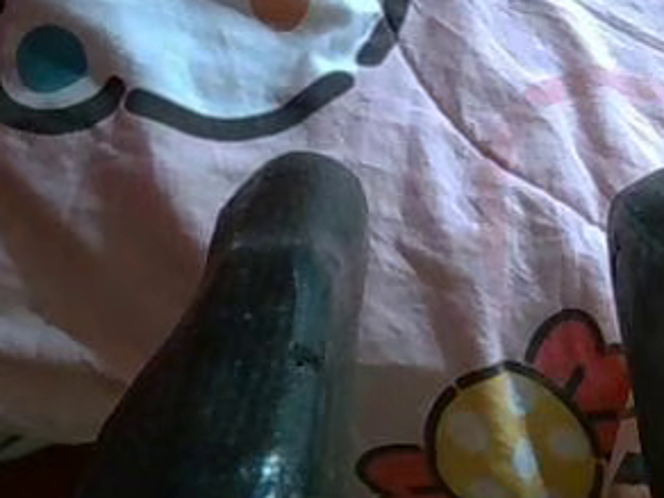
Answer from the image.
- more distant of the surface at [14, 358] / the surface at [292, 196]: the surface at [14, 358]
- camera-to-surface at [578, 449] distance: 12.9 inches
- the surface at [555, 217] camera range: 13.0 inches
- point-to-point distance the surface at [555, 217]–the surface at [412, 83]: 2.9 inches
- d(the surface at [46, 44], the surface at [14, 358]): 4.6 inches
